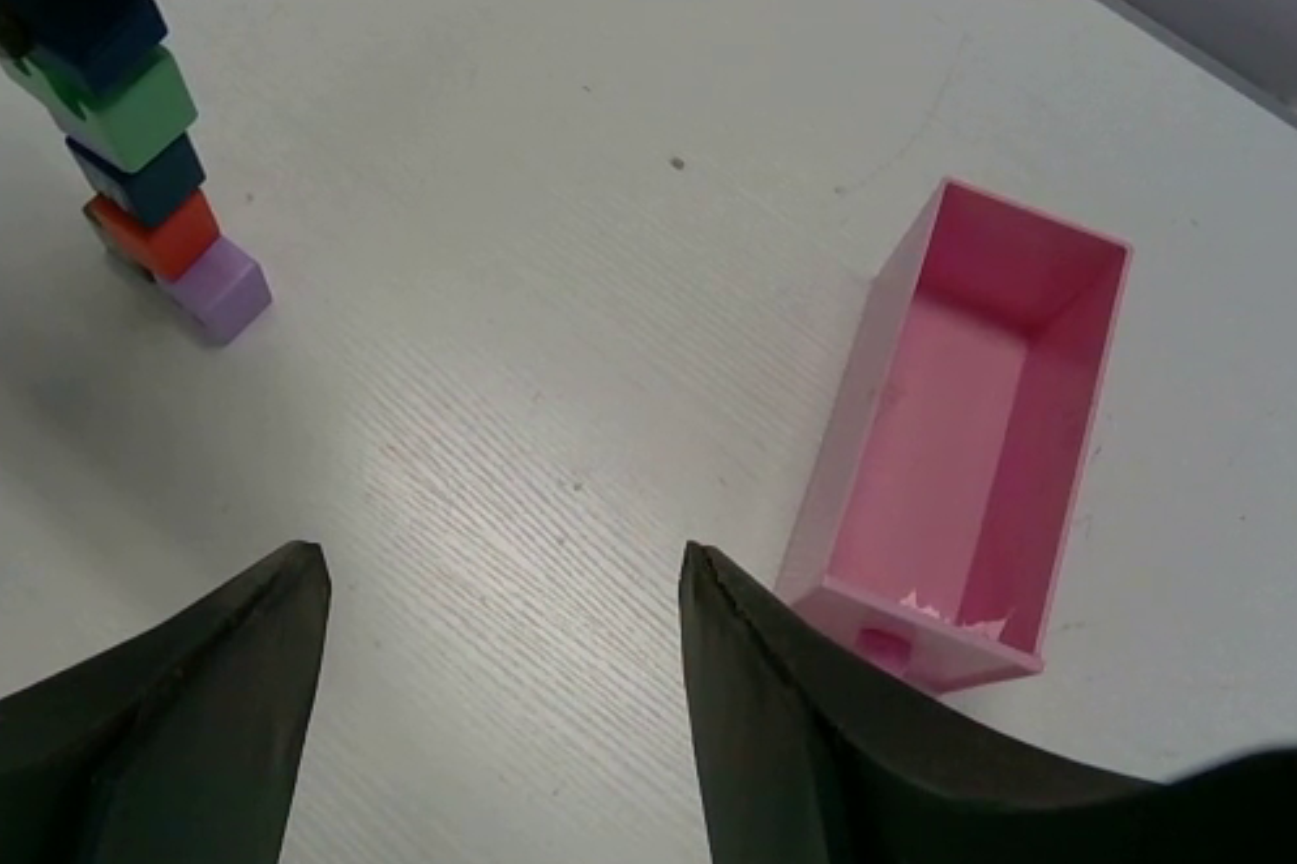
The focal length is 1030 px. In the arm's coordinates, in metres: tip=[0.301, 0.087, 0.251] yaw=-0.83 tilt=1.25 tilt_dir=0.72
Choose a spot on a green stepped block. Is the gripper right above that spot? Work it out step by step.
Green stepped block: pixel (131, 126)
Spot straight below the gripper: (489, 735)
Error right in the picture ~ -0.113 m
Error up in the picture ~ 0.163 m
Picture right, in the arm's axes = (cos(yaw), sin(yaw)) = (cos(-0.83), sin(-0.83)) = (0.675, -0.738)
Picture up, in the arm's axes = (-sin(yaw), cos(yaw)) = (0.738, 0.675)
Move = error right * picture right + error up * picture up = -0.113 * (0.675, -0.738) + 0.163 * (0.738, 0.675) = (0.044, 0.193) m
New position = tip + move = (0.301, 0.087) + (0.044, 0.193) = (0.345, 0.280) m
Distance to move = sqrt(0.044**2 + 0.193**2) = 0.198 m
Lined up (within 0.02 m)? 0.198 >= 0.02, so no
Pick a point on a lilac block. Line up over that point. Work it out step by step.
Lilac block: pixel (223, 291)
Spot straight below the gripper: (489, 735)
Error right in the picture ~ -0.108 m
Error up in the picture ~ 0.161 m
Picture right, in the arm's axes = (cos(yaw), sin(yaw)) = (cos(-0.83), sin(-0.83)) = (0.675, -0.738)
Picture up, in the arm's axes = (-sin(yaw), cos(yaw)) = (0.738, 0.675)
Move = error right * picture right + error up * picture up = -0.108 * (0.675, -0.738) + 0.161 * (0.738, 0.675) = (0.046, 0.188) m
New position = tip + move = (0.301, 0.087) + (0.046, 0.188) = (0.347, 0.275) m
Distance to move = sqrt(0.046**2 + 0.188**2) = 0.194 m
Already lined up (within 0.02 m)? 0.194 >= 0.02, so no
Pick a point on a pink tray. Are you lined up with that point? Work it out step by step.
Pink tray: pixel (930, 531)
Spot straight below the gripper: (489, 735)
Error right in the picture ~ 0.173 m
Error up in the picture ~ 0.081 m
Picture right, in the arm's axes = (cos(yaw), sin(yaw)) = (cos(-0.83), sin(-0.83)) = (0.675, -0.738)
Picture up, in the arm's axes = (-sin(yaw), cos(yaw)) = (0.738, 0.675)
Move = error right * picture right + error up * picture up = 0.173 * (0.675, -0.738) + 0.081 * (0.738, 0.675) = (0.177, -0.073) m
New position = tip + move = (0.301, 0.087) + (0.177, -0.073) = (0.478, 0.014) m
Distance to move = sqrt(0.177**2 + (-0.073)**2) = 0.191 m
Lined up (within 0.02 m)? 0.191 >= 0.02, so no
